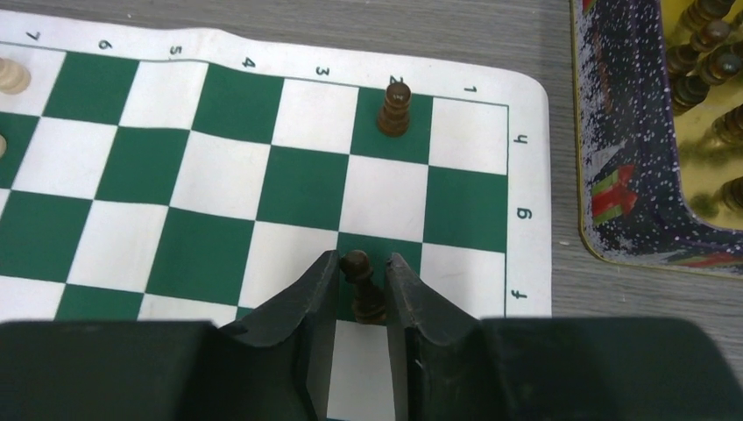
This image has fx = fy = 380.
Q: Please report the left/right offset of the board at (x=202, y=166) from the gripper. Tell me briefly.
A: Estimate: 7.3 cm left.
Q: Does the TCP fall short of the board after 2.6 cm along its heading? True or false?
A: True
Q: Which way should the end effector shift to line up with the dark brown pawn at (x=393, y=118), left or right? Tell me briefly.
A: Hmm, right.
